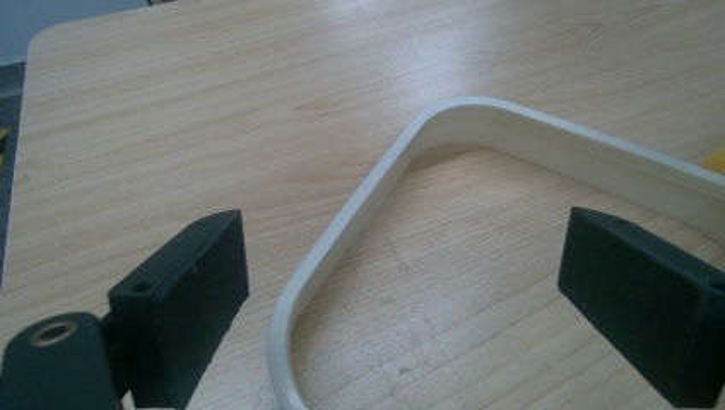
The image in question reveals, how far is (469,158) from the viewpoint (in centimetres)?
21.2

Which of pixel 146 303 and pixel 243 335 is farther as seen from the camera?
pixel 243 335

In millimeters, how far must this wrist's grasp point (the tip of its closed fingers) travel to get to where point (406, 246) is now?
67

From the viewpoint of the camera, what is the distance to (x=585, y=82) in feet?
0.83

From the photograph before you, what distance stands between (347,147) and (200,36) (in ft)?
0.54

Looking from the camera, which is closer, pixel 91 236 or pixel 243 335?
pixel 243 335

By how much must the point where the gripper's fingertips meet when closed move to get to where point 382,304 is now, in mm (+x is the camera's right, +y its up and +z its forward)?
(-2, -36, 48)

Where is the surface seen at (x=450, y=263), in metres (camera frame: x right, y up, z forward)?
(0.040, -0.028, 0.173)

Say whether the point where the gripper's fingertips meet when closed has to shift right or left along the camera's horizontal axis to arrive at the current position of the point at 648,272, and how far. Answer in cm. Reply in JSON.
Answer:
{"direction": "right", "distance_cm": 4.5}

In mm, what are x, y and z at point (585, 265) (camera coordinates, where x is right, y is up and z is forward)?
(53, -14, 87)

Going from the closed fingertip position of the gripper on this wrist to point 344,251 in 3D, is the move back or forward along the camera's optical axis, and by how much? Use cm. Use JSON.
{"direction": "forward", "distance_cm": 6.0}

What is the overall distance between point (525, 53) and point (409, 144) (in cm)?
15.8

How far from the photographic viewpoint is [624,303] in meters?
0.08

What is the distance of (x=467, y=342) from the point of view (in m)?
0.15

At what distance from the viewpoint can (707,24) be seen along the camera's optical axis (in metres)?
0.29

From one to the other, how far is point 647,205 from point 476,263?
0.328 ft

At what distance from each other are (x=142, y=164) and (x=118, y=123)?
43 millimetres

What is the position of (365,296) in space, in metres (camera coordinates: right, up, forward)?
(0.001, -0.040, 0.164)

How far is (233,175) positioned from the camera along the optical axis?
203 millimetres

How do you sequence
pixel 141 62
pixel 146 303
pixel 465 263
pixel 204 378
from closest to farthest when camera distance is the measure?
pixel 146 303, pixel 204 378, pixel 465 263, pixel 141 62

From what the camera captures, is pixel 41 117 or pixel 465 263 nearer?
pixel 465 263

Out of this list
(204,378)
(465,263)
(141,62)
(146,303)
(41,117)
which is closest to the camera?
(146,303)

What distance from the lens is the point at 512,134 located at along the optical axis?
0.20 metres

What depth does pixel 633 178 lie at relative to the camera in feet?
0.60

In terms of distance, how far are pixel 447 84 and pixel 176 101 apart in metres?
0.18

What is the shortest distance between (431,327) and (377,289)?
0.03 metres

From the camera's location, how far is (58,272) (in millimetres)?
170
